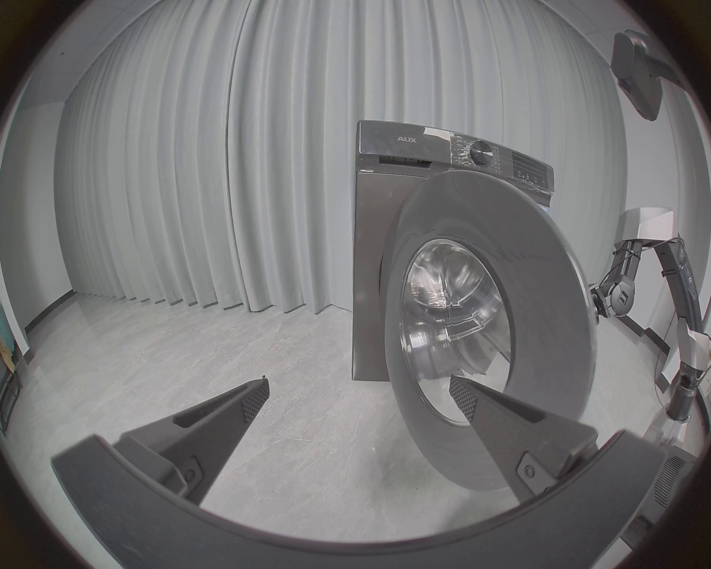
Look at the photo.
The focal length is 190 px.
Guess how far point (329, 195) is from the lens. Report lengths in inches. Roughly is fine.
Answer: Approximately 36 inches.
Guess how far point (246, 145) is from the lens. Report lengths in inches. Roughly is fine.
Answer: Approximately 30 inches.
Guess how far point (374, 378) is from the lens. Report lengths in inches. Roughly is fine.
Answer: Approximately 27 inches.
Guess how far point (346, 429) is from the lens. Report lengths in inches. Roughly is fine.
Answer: Approximately 21 inches.
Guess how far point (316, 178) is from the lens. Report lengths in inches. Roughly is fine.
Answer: Approximately 34 inches.
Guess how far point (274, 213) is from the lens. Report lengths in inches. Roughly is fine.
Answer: Approximately 35 inches.
